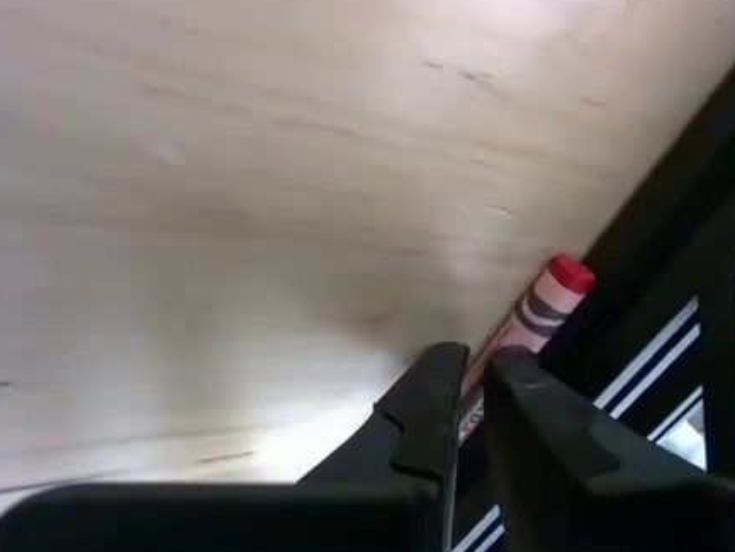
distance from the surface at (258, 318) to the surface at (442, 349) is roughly 38 mm
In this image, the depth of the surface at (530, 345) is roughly 103 mm.
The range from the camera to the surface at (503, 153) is 69 mm.
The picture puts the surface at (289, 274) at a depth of 70 mm.
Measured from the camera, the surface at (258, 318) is 74 mm away.
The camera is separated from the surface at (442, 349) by 99 mm.
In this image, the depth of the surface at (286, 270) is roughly 70 mm.
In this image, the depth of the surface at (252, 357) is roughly 79 mm.
